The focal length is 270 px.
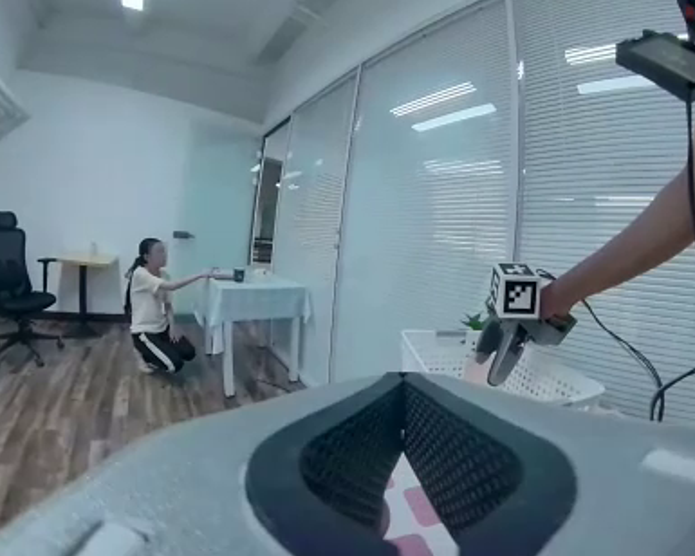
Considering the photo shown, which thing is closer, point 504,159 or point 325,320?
point 504,159

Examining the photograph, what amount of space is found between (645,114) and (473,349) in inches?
36.16

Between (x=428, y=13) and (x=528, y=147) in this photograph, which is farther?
(x=428, y=13)

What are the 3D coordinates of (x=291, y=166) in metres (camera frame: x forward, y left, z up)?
(2.417, 0.543, 1.008)

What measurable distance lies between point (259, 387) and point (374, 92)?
2224mm

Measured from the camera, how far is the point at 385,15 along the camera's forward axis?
4.560 feet

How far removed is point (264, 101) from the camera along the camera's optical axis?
3227 mm

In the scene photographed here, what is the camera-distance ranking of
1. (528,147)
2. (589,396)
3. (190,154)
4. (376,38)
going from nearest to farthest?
(589,396) < (528,147) < (376,38) < (190,154)

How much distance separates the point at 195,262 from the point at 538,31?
3.62 meters

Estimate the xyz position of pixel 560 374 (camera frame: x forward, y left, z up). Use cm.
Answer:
(37.7, -35.8, -18.3)

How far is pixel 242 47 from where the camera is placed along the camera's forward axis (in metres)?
2.81

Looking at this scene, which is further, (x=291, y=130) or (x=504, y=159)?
(x=291, y=130)

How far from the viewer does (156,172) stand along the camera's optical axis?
270.3 centimetres

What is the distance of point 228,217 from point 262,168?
759 millimetres

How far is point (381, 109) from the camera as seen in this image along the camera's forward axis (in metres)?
1.43

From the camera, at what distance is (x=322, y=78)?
6.652ft

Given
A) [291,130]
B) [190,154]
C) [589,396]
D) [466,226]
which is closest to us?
[589,396]

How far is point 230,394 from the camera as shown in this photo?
73.54 inches

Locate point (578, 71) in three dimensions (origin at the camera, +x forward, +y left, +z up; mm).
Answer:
(575, -794, 731)

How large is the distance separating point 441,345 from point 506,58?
3.848ft

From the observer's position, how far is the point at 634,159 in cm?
49.1

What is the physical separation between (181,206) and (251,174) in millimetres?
938

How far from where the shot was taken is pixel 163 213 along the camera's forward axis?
9.278 feet
